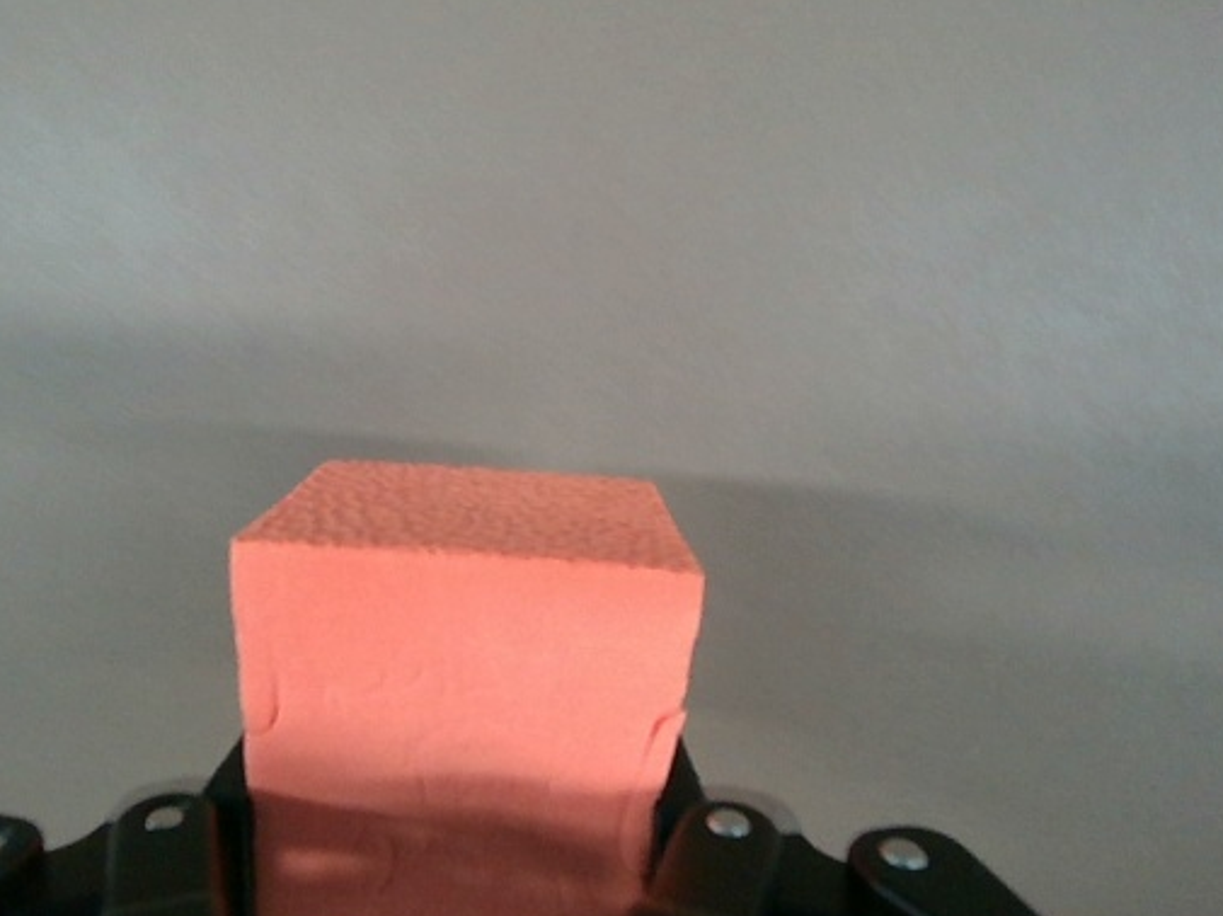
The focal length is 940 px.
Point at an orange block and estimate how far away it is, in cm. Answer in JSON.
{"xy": [463, 640], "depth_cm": 11.3}
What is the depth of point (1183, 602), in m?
0.25
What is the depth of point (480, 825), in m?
0.12
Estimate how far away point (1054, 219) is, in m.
0.24
